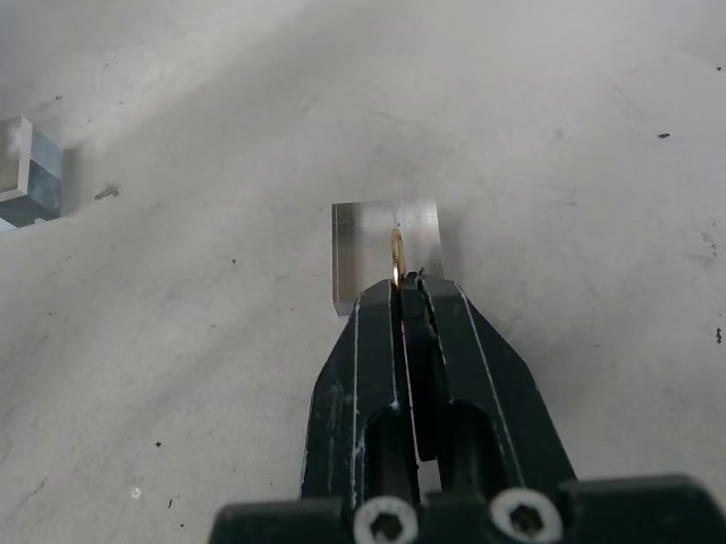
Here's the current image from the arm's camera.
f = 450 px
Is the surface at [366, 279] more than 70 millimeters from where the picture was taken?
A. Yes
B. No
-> A
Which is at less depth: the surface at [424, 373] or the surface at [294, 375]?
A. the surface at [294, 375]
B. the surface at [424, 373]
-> B
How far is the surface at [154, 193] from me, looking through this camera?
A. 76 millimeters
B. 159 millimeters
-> B
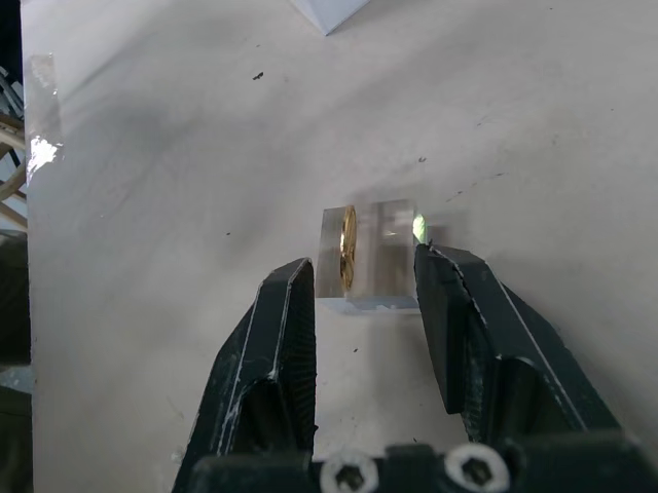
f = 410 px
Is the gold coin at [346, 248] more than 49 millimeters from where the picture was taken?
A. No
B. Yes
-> B
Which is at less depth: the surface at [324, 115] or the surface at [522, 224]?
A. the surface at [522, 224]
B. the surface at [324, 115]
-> A
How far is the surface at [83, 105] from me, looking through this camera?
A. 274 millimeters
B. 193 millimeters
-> A
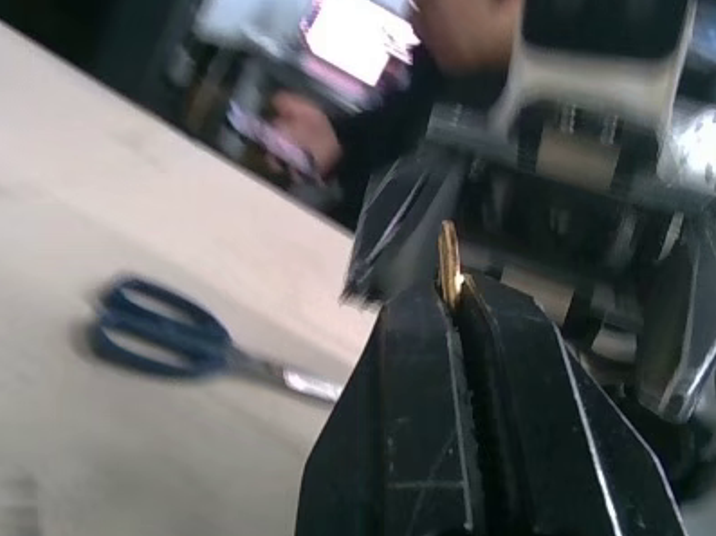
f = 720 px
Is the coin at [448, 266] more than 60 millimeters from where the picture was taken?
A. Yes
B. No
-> A
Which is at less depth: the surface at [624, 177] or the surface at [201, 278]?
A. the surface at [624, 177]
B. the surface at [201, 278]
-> A
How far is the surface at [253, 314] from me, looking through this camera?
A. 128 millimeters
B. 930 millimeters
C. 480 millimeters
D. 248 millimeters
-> C
